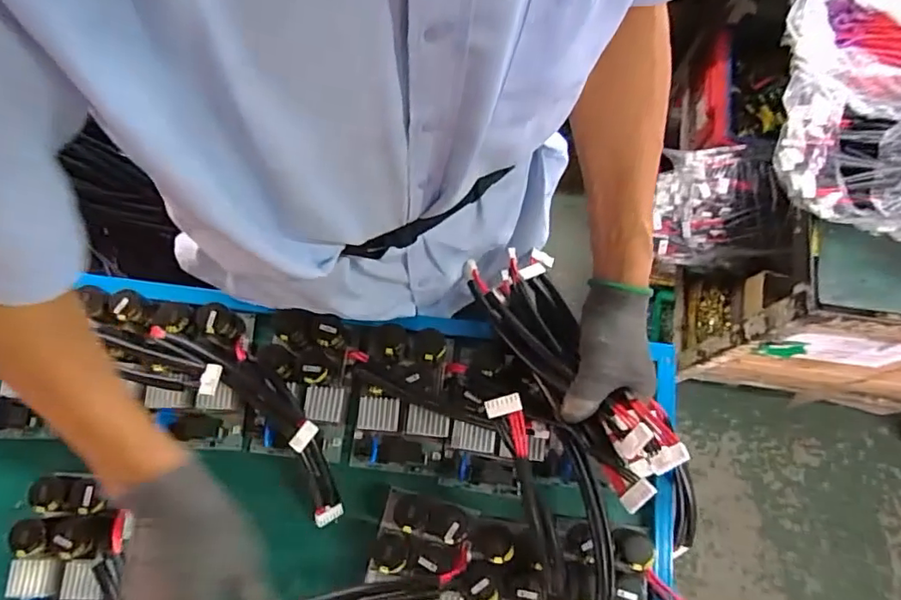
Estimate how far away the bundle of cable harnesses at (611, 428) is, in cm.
54.3
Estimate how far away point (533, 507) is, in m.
0.475
